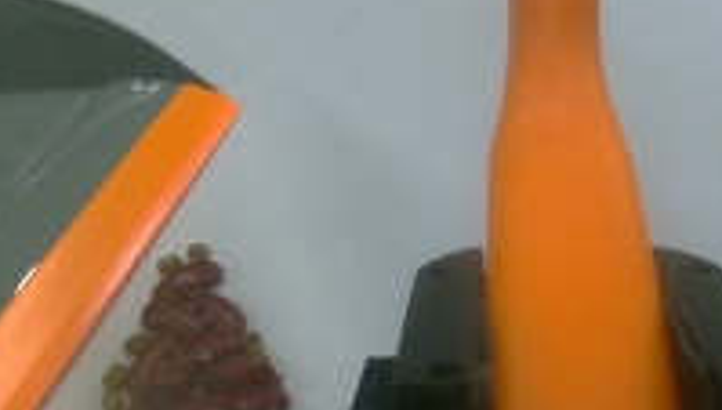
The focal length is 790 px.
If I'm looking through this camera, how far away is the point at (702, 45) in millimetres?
roughly 249 mm
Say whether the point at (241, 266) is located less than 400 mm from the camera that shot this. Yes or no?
yes
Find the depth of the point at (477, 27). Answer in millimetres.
roughly 263 mm
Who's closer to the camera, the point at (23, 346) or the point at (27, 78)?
the point at (23, 346)
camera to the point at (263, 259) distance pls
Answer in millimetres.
roughly 197 mm
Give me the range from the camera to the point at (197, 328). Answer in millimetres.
roughly 182 mm
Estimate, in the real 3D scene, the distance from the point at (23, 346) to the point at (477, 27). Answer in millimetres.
roughly 164 mm
